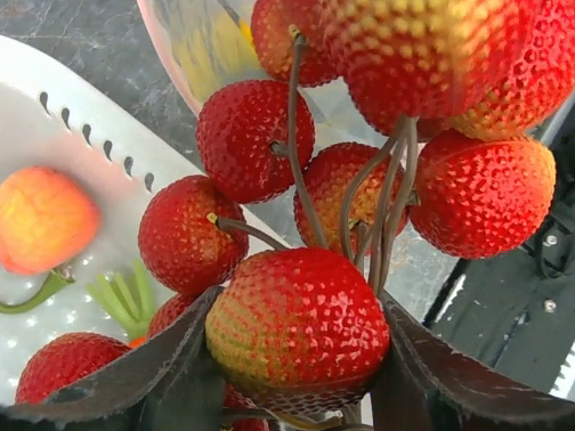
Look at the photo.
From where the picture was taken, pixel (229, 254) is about 14.8 centimeters away.
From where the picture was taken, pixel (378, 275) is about 12.4 centimeters away.
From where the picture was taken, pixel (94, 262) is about 35.0 centimeters away.
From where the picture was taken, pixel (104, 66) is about 38.1 centimeters away.
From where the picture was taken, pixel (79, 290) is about 34.4 centimeters away.
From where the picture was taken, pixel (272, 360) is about 8.9 centimeters away.
